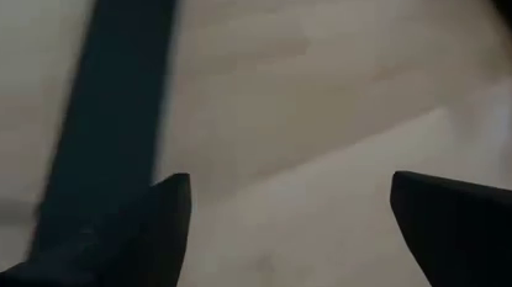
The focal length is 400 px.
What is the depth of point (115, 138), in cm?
24.8
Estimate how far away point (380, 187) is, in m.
0.319
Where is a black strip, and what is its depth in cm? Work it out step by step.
Position in the image: (104, 157)
Endpoints: (77, 67), (163, 90)
Size in the image = √((163 - 77)² + (90 - 67)²) = 89 px
True size ≈ 5.6 cm
Distance from the camera = focal length · true size / size in the image = 400 · 5.6 / 89 = 25.2 cm
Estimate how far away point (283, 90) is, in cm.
31.6
